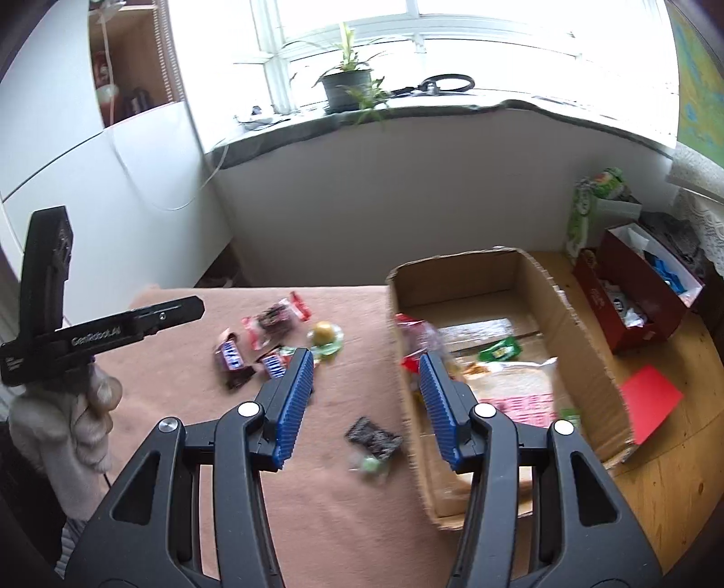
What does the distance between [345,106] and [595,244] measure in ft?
2.606

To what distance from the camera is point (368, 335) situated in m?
0.324

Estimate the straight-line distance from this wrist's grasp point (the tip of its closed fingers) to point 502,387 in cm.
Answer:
13.7

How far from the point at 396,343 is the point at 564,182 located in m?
0.741

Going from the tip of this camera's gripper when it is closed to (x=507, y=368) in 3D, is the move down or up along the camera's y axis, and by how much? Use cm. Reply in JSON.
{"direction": "down", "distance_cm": 3.3}

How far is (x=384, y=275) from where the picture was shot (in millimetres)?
921

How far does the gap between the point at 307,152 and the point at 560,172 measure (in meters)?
0.705

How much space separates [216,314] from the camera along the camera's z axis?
1.302 ft

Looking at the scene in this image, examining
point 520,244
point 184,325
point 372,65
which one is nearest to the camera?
point 184,325

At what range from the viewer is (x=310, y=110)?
3.649 feet

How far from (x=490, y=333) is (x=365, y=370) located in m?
0.144

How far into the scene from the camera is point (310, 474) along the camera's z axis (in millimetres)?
206

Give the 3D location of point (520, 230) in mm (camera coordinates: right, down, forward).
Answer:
(471, -167, 734)

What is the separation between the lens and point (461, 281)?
32.2 cm

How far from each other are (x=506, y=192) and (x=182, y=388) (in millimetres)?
834

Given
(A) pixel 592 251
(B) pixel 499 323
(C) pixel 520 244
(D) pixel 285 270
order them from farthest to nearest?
(D) pixel 285 270, (C) pixel 520 244, (A) pixel 592 251, (B) pixel 499 323

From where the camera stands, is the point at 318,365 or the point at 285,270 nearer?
the point at 318,365

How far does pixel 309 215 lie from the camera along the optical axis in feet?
2.661

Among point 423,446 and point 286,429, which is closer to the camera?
point 286,429

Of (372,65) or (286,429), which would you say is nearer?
(286,429)

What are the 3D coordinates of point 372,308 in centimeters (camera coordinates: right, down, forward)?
(1.1, 2.9, 35.4)

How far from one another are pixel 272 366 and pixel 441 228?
64.3 cm

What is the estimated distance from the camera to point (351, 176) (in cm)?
71.1

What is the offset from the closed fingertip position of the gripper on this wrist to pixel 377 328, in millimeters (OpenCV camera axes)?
(15, 14, 199)

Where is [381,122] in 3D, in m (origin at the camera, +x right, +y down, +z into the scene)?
(0.045, -0.402, 0.604)

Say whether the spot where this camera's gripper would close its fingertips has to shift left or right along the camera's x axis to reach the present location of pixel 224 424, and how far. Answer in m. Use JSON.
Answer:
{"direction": "left", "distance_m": 0.040}

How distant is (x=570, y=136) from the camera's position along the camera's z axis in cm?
51.0
